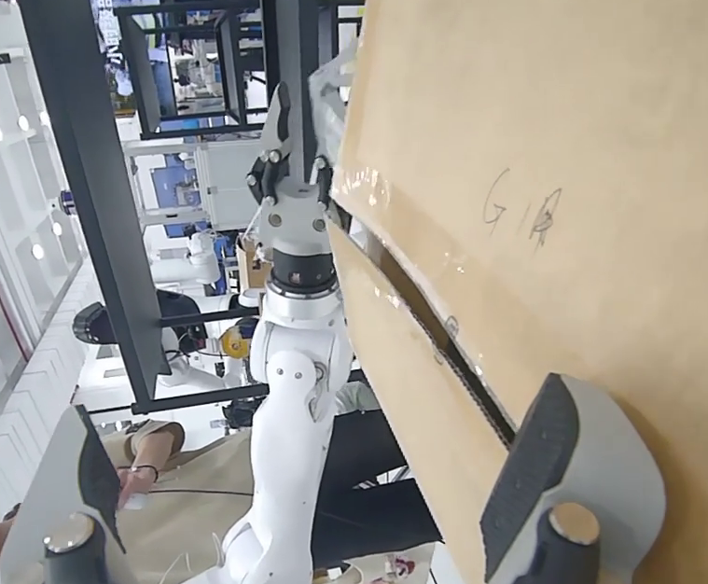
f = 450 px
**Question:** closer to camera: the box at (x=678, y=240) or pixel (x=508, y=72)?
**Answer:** the box at (x=678, y=240)

